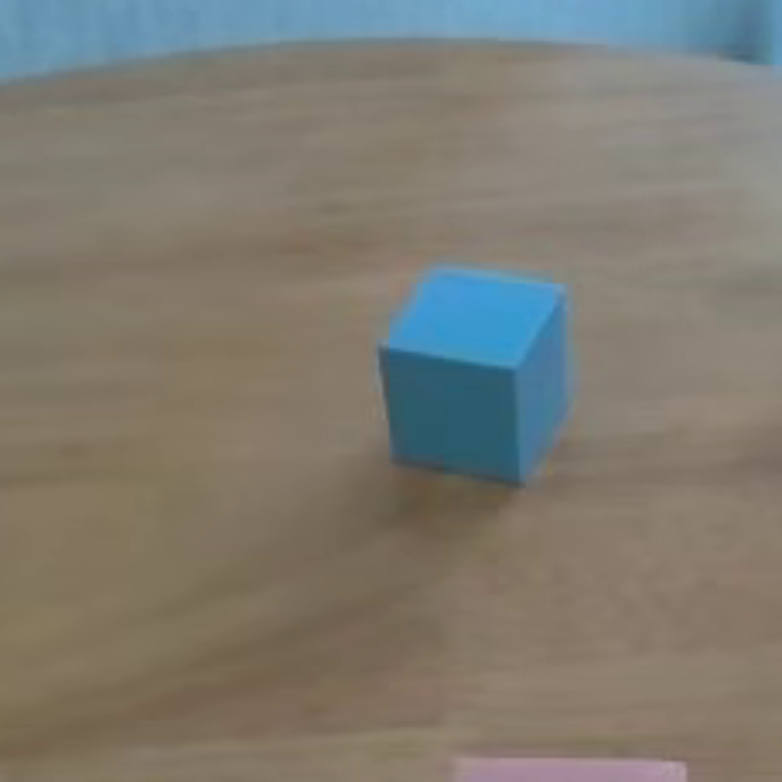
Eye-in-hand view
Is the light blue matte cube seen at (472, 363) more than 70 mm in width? no
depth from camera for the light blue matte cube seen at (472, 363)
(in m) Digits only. 0.262
